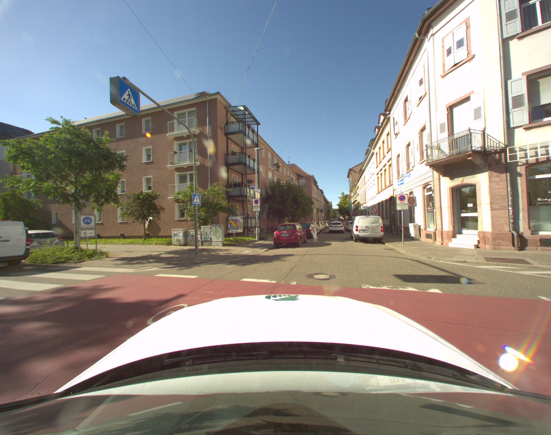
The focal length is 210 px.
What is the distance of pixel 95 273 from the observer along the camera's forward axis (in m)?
7.14

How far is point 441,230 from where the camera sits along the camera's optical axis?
432 inches

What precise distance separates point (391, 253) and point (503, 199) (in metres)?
5.02

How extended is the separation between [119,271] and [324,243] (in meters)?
10.6

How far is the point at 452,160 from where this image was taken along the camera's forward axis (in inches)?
386

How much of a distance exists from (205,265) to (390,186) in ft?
67.2

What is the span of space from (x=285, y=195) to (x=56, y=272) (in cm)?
2122

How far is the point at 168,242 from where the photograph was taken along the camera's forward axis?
15311 mm

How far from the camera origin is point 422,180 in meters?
13.2

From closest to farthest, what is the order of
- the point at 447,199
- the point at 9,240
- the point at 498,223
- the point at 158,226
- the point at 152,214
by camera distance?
the point at 9,240 < the point at 498,223 < the point at 447,199 < the point at 152,214 < the point at 158,226

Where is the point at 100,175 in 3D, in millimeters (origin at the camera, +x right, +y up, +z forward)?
(-9173, 2058, 10554)

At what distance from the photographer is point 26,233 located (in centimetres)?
824

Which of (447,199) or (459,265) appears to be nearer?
(459,265)

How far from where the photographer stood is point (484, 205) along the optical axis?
9232mm

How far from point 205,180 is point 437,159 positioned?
1622cm

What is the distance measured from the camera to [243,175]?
21883 mm

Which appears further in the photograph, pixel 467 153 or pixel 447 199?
pixel 447 199

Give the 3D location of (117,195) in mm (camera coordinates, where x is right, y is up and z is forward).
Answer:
(-10118, 1289, 12850)

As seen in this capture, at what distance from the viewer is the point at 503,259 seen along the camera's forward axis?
23.6 feet

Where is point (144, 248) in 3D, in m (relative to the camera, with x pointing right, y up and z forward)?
(-8.72, -2.08, 13.31)

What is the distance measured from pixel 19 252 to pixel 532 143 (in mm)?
20676

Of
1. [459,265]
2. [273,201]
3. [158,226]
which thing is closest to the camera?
[459,265]

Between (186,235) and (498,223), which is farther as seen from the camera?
(186,235)
